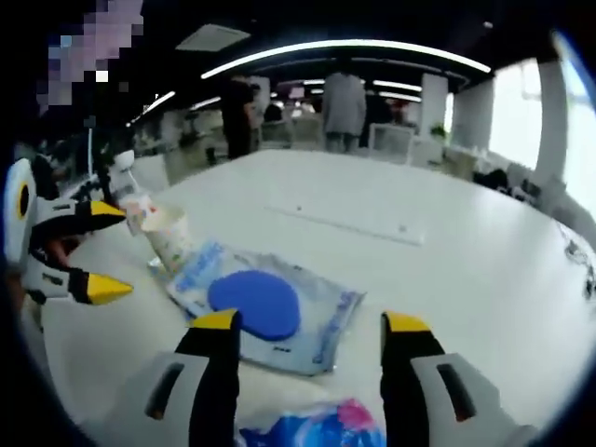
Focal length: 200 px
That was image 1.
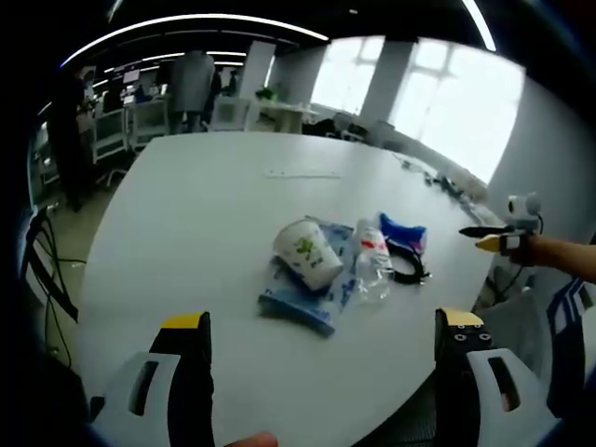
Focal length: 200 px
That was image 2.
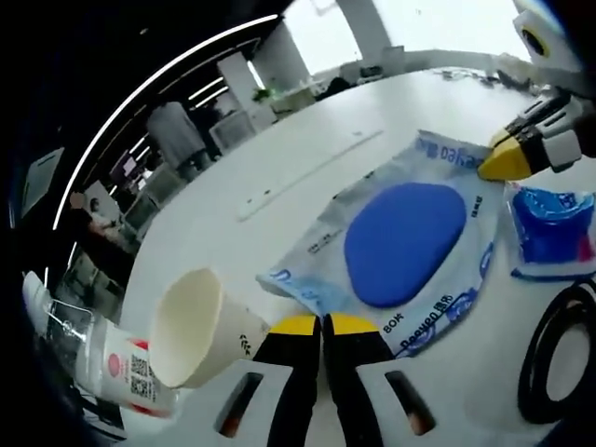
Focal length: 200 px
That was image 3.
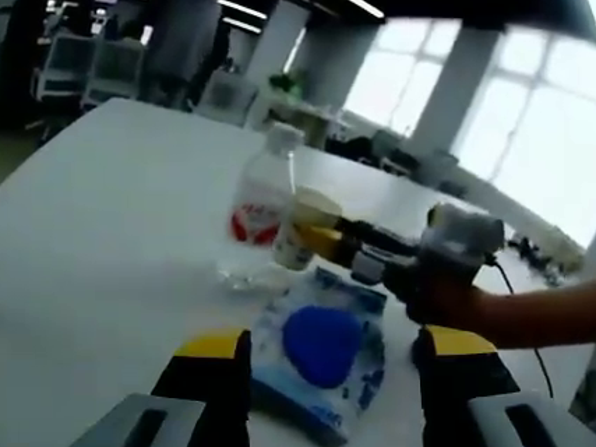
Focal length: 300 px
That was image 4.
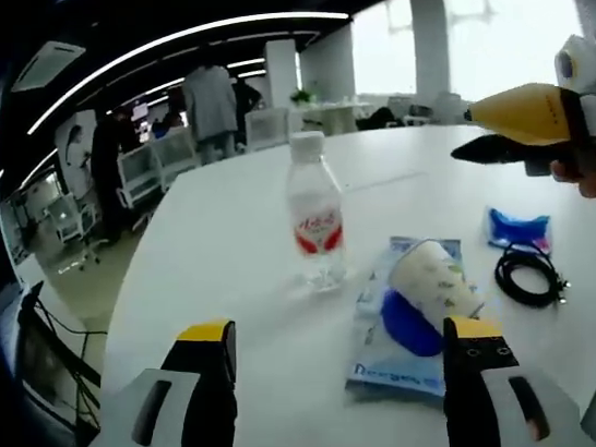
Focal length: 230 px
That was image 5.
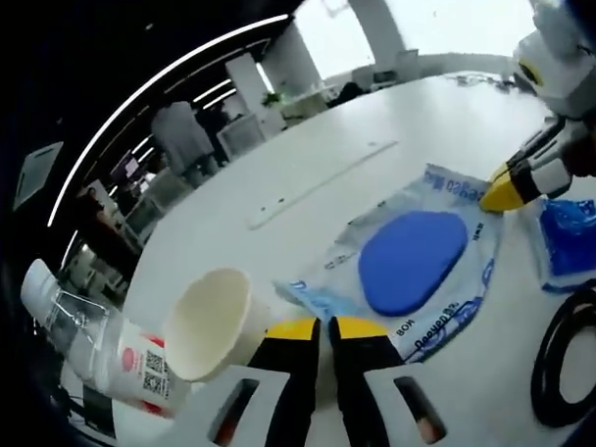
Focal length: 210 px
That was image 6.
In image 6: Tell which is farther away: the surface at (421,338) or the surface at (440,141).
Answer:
surface at (440,141)
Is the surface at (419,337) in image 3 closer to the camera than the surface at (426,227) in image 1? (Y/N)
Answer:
Y
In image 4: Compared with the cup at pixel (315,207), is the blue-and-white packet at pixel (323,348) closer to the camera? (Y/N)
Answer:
Y
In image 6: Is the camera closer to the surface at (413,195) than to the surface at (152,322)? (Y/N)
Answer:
Y
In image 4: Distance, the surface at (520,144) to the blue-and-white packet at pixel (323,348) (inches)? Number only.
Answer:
109.4
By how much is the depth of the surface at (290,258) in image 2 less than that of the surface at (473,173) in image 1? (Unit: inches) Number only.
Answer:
54.6
